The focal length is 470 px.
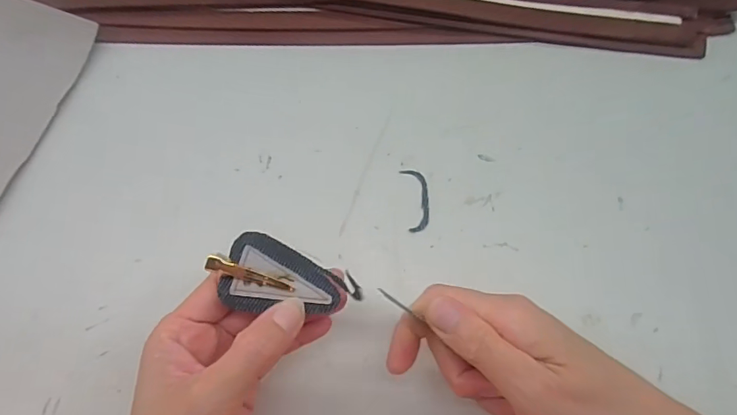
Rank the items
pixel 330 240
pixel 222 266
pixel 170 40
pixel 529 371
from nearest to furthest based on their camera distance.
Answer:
pixel 529 371 < pixel 222 266 < pixel 330 240 < pixel 170 40

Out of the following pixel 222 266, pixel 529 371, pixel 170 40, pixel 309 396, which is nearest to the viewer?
pixel 529 371

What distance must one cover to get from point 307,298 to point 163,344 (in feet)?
0.237

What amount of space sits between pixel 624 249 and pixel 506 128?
0.373ft

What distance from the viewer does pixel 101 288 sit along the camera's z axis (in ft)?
0.989

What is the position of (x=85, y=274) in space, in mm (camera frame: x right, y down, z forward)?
(-183, 43, 303)

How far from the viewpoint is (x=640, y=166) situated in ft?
1.076

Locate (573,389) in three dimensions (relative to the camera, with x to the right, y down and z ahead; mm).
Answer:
(87, 77, 201)

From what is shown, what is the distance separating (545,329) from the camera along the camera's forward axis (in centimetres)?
21.9

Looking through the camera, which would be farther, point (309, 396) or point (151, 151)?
point (151, 151)

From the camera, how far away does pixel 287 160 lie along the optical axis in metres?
0.330

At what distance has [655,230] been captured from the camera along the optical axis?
0.312m

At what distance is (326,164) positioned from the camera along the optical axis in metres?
0.328

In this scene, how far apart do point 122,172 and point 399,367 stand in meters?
0.230

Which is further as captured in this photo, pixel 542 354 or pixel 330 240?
pixel 330 240

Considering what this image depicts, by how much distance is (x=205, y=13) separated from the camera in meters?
0.357

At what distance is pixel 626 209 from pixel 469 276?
119 millimetres

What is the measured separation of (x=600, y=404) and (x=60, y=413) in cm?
29.5

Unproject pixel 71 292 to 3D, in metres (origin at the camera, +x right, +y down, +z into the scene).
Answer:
(-0.190, 0.054, 0.301)

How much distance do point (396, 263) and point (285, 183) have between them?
3.73 inches

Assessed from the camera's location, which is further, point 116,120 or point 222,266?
point 116,120

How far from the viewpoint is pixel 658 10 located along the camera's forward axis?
1.143ft

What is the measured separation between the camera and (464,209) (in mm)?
319
